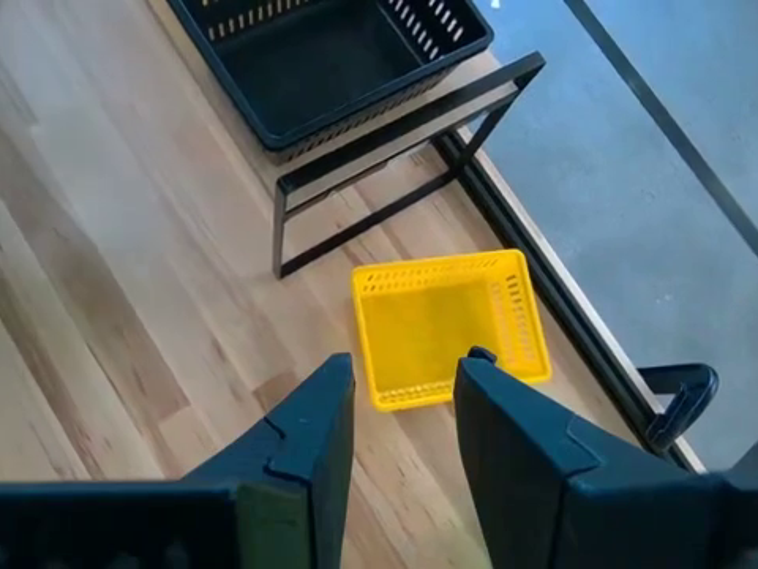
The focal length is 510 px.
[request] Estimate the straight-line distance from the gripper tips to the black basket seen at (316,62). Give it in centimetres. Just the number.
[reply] 29.3
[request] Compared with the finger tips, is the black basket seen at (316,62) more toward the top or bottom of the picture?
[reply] top
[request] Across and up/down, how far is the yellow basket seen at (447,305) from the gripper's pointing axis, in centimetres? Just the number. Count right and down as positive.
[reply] +6.8, +12.9
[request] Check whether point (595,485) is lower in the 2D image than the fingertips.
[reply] yes
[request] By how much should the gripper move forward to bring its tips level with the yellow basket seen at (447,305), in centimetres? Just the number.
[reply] 34.0
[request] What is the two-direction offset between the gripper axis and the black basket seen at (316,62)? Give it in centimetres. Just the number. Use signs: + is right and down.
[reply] -4.2, -7.5
